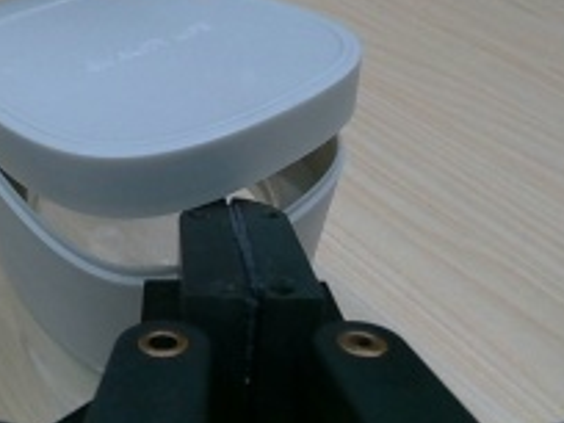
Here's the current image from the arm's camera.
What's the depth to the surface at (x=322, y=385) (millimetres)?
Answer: 70
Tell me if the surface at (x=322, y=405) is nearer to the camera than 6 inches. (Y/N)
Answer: Y.
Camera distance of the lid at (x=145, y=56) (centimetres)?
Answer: 10.7
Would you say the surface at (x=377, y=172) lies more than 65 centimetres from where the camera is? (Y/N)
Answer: N.
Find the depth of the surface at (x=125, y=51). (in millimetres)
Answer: 111
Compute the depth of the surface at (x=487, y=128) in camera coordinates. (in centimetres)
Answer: 33.2
